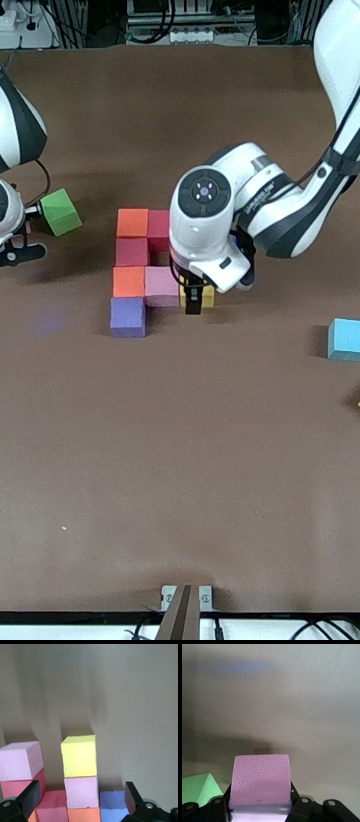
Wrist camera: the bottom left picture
[request] Not the pixel distance, the real one: how far is the yellow block at (x=79, y=755) from pixel (x=82, y=651) in cm? Return JSON.
[reply] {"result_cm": 19.5}
[request] does the camera sit more than 45cm from pixel (x=110, y=700)
Return JSON.
[reply] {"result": false}
[request] For this image, is the camera closer to the yellow block at (x=79, y=755) or not, when compared with pixel (x=65, y=801)? Return JSON.
[reply] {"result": true}
[request] Estimate how far pixel (x=110, y=700) lies from pixel (x=65, y=801) in the physical scene. In cm, please. Return JSON.
[reply] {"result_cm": 22.4}
[request] How far does pixel (x=142, y=660) lie from the point of view of this shot in cm? Return JSON.
[reply] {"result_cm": 26.9}
[request] what depth is pixel (x=108, y=740) at
In cm, please. Return JSON.
[reply] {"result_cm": 30.0}
[request] Give me the depth of pixel (x=82, y=651). In cm, please. Return JSON.
[reply] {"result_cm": 27.2}
[request] Estimate how far from the lens pixel (x=154, y=708) is. In cm, please. Return JSON.
[reply] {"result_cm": 28.3}
